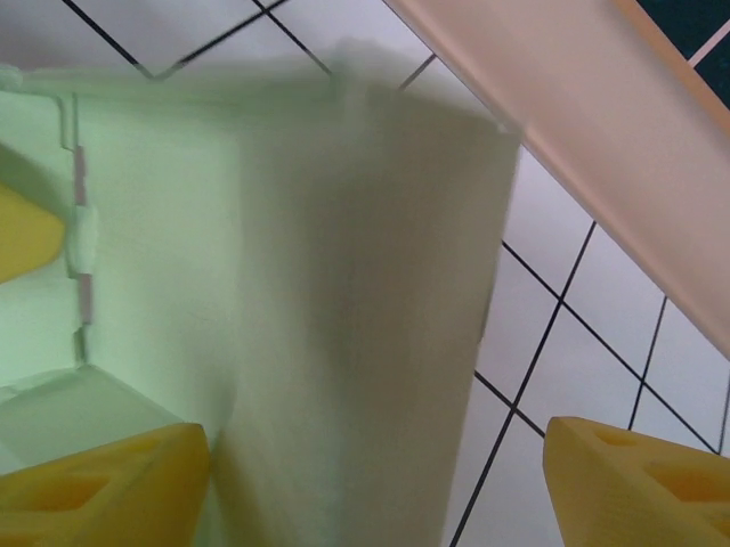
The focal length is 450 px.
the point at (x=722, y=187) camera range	35.1 cm
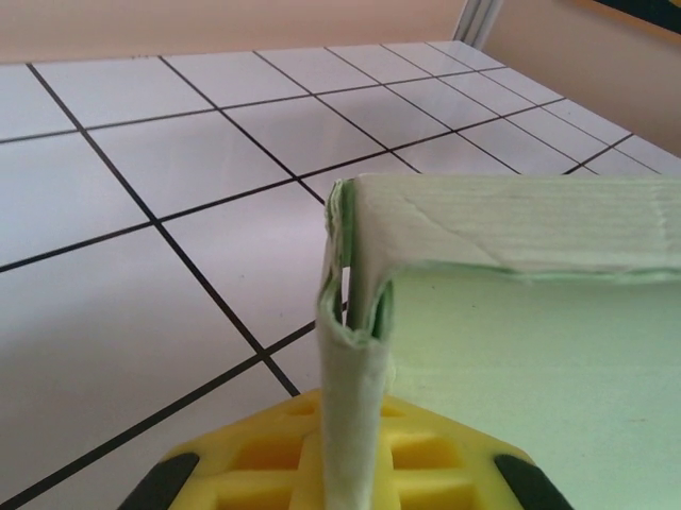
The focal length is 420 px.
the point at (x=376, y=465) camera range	6.1 cm
